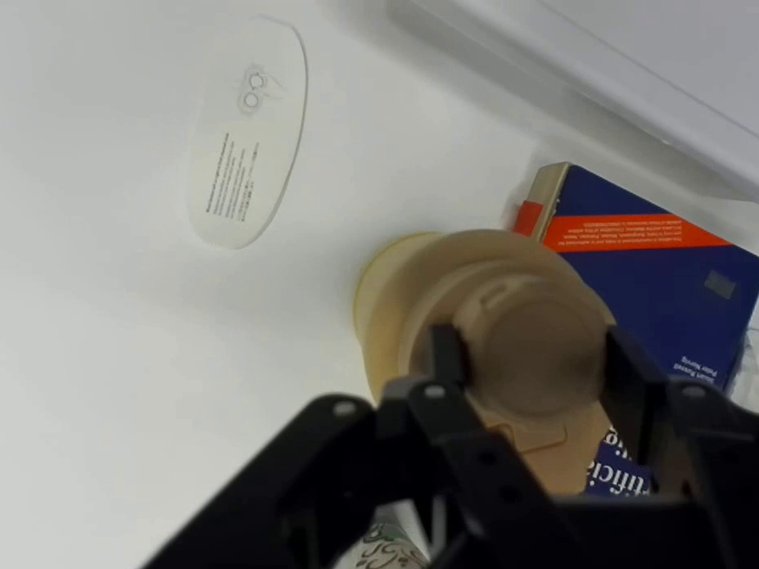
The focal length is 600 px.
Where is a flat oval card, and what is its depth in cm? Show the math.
Pixel: (248, 132)
Endpoints: (195, 118), (299, 147)
Size in the image = sqrt((299 - 195)^2 + (147 - 118)^2) = 108 px
Actual size: about 6.7 cm
Depth = focal length * actual size / size in the image = 600 * 6.7 / 108 = 37.2 cm
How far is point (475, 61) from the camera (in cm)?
42.2
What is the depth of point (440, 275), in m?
0.197
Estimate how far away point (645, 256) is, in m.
0.419
